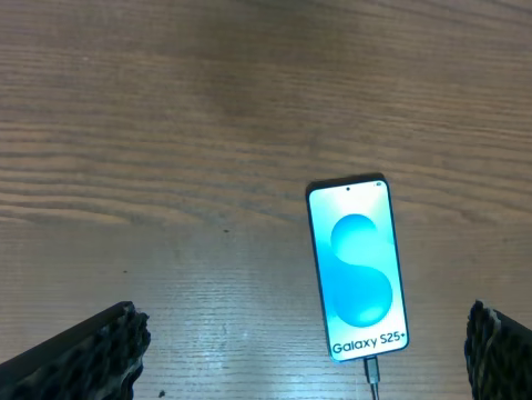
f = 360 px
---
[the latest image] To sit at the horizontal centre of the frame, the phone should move left.
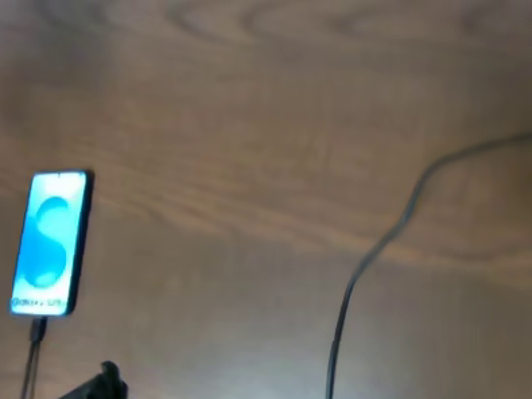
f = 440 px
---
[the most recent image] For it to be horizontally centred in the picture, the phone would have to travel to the right.
